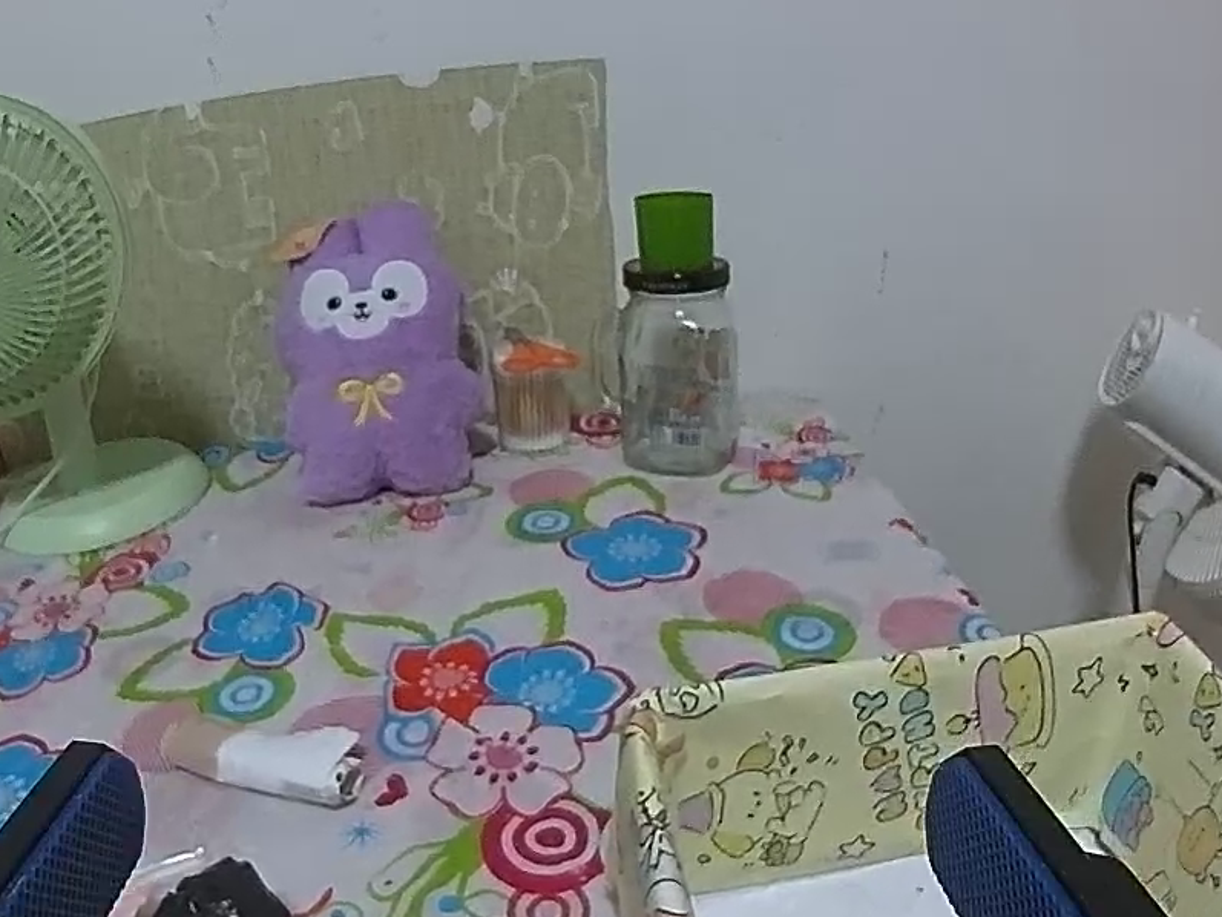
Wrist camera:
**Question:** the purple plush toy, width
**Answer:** 0.125 m.

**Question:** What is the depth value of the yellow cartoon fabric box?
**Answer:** 0.282 m.

